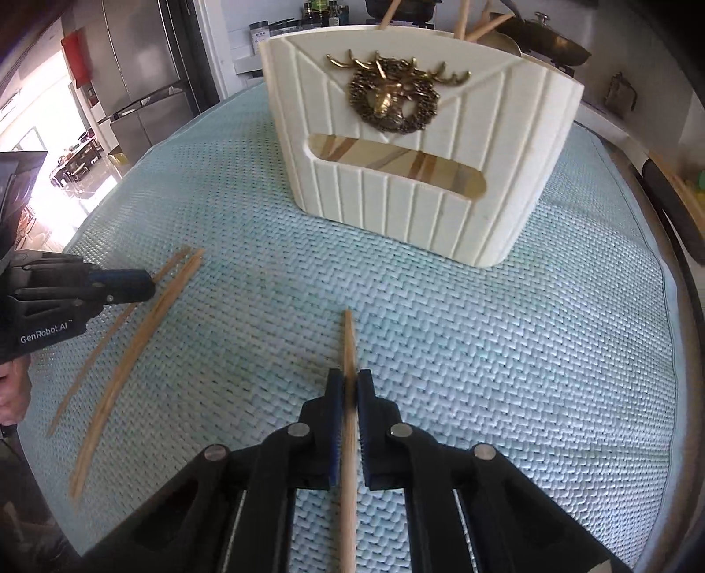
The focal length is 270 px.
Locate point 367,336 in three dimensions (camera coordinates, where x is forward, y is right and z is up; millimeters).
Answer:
(140, 10, -16)

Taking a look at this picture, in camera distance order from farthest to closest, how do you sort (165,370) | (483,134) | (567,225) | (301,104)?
(567,225), (165,370), (301,104), (483,134)

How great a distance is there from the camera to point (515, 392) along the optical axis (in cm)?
11.9

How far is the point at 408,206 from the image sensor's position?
144 millimetres

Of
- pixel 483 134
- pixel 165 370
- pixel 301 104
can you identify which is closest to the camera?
pixel 483 134

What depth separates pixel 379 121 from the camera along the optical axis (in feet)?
0.340

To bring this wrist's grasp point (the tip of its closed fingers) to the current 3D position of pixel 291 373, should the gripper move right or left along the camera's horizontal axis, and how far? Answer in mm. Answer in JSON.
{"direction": "left", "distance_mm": 30}

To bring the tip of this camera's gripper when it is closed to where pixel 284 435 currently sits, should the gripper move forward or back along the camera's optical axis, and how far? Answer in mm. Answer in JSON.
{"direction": "back", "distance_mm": 55}

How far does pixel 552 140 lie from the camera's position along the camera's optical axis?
7.6cm

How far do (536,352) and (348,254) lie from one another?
130mm

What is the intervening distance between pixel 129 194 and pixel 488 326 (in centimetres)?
42.2

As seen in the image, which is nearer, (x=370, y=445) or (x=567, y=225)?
(x=370, y=445)

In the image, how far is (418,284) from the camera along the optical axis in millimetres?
154

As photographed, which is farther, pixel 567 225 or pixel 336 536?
pixel 567 225

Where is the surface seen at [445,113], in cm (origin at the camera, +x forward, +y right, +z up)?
(8.8, 4.1, 8.1)

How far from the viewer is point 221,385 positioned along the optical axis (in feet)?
0.424

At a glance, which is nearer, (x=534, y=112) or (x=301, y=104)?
(x=534, y=112)

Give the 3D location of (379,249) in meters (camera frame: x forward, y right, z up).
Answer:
(0.168, 0.020, 0.035)

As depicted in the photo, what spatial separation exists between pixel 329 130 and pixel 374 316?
104mm

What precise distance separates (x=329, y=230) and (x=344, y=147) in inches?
2.36

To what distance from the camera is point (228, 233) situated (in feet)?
0.613

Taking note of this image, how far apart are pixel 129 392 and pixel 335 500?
0.143m

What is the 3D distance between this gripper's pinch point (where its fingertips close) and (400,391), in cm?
2.5

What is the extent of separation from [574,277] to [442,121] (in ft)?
0.502

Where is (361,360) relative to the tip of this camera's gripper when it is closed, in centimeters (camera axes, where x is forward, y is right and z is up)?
(0.5, 0.6, 0.9)

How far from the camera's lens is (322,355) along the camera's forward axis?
13.6 cm

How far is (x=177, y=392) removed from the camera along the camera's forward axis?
0.418ft
